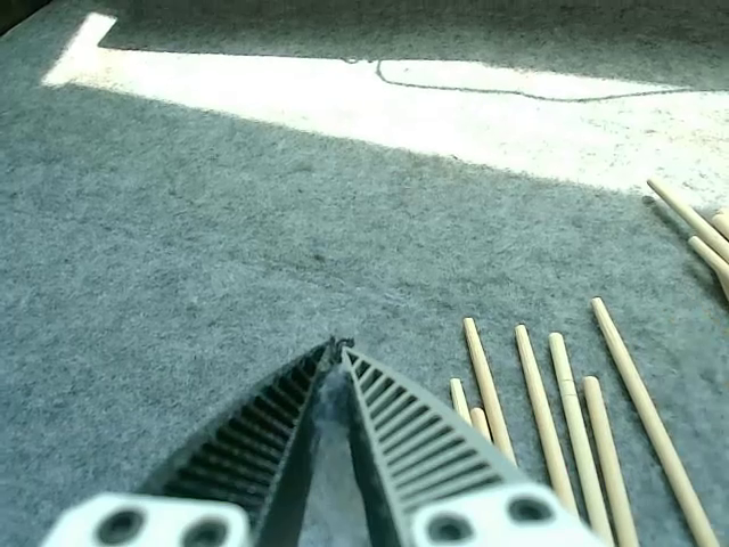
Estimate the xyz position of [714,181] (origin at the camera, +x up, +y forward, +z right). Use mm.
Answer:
(44, 245, 167)

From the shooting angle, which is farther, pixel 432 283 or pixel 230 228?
pixel 230 228

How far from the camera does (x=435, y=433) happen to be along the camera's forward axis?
97 mm

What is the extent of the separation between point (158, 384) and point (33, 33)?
361 millimetres

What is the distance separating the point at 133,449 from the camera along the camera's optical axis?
0.198 m

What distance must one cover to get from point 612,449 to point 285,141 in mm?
225

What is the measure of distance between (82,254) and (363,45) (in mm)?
223

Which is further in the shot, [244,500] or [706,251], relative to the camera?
[706,251]

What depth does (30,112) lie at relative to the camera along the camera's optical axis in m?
0.346

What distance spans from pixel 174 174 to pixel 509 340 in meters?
0.204

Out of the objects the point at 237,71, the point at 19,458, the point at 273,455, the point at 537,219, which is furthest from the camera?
the point at 237,71

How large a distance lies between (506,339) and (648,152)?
0.442 ft

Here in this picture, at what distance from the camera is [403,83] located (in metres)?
0.320

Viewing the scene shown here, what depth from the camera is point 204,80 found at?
1.135 feet

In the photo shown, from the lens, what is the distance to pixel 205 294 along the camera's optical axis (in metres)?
0.239

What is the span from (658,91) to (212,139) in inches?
10.14

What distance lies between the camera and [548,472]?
0.175 metres

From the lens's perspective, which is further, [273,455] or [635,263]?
[635,263]

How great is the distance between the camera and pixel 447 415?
4.01 inches

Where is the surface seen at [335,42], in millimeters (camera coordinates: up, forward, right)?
(160, 357, -20)

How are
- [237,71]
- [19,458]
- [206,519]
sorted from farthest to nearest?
[237,71] > [19,458] > [206,519]

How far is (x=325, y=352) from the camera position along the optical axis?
13.2 cm

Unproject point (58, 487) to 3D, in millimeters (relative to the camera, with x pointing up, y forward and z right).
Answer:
(-80, 193, -115)
